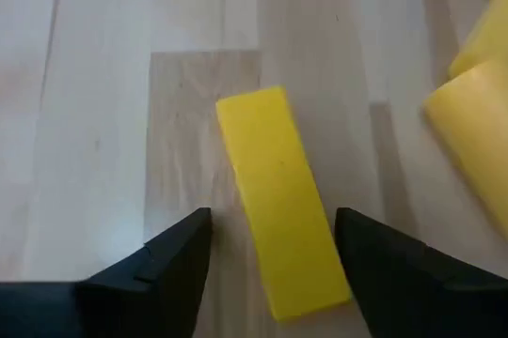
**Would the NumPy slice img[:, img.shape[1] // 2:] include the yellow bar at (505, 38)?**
yes

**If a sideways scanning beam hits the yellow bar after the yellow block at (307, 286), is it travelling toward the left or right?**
right

